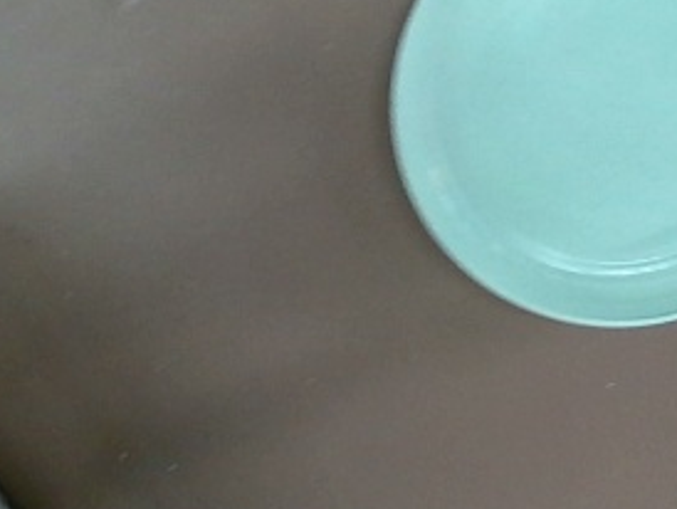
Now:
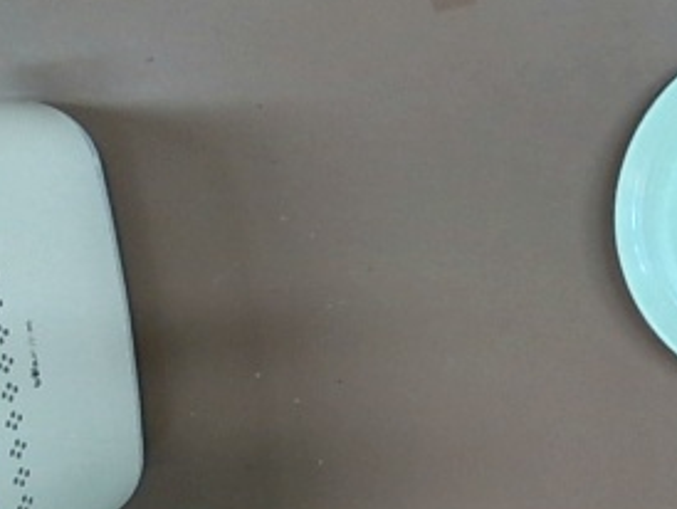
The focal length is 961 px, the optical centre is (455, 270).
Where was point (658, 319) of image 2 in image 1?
[504, 282]
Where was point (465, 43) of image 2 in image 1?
[172, 36]
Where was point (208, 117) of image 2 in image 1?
out of view
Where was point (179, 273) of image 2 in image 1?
out of view
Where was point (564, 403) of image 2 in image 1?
[447, 384]
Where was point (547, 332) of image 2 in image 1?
[398, 318]
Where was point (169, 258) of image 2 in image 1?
out of view
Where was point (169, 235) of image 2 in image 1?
out of view
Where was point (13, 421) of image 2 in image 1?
out of view
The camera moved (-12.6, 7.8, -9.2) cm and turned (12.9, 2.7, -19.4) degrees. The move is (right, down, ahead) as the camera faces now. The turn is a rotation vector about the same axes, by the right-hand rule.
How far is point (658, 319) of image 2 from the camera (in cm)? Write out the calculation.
Match in image 1: (504, 282)
Lens distortion: small
Corrected for the turn = (504, 282) rotated by (-12.9, -2.7, 19.4) degrees = (416, 507)
Disparity in x = 416 − 658 = -242 px
Pixels from centre = 416 − 455 = -39 px
Depth = (focal length × move right − pixels from centre × move ahead) / disparity = (961 × (-12.6) − (-39) × (-9.2)) / (-242) = (-12108.6 − 358.8) / (-242) = -12467.4 / (-242) = 51.5 cm
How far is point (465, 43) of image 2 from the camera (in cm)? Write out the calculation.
Match in image 1: (172, 36)
Lens distortion: small
Corrected for the turn = (172, 36) rotated by (-12.9, -2.7, 19.4) degrees = (191, 166)
Disparity in x = 191 − 465 = -274 px
Pixels from centre = 191 − 455 = -264 px
Depth = (focal length × move right − pixels from centre × move ahead) / disparity = (961 × (-12.6) − (-264) × (-9.2)) / (-274) = (-12108.6 − 2428.8) / (-274) = -14537.4 / (-274) = 53.1 cm
